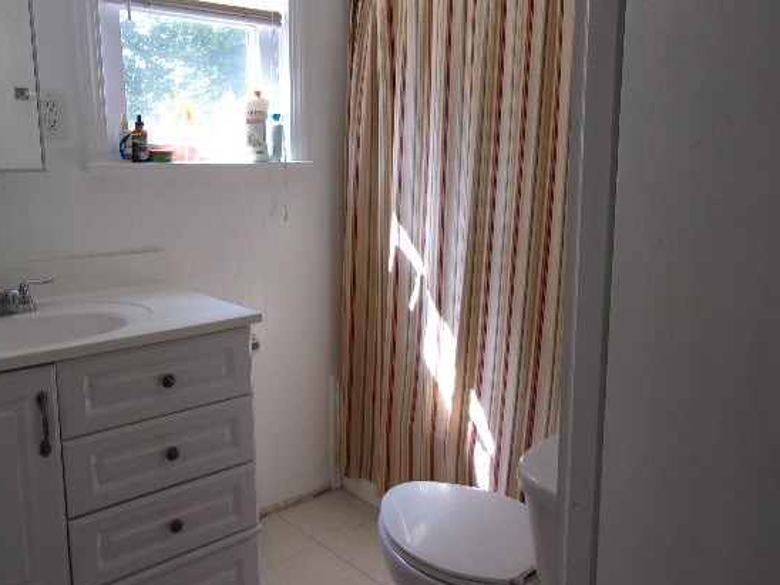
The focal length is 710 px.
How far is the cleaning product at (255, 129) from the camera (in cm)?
221.9
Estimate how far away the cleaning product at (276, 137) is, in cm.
227.2
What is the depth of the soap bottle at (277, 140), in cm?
227.2
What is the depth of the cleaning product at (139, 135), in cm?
195.0
